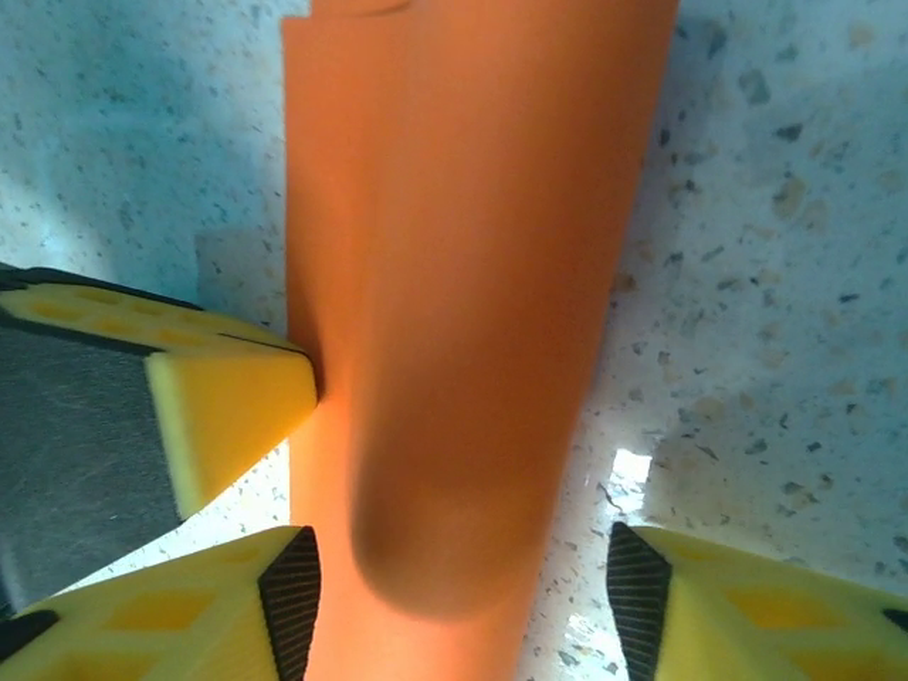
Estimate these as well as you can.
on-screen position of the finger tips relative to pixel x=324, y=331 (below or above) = below
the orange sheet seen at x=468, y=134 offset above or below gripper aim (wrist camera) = up by 0.06m
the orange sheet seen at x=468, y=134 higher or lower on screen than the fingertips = higher
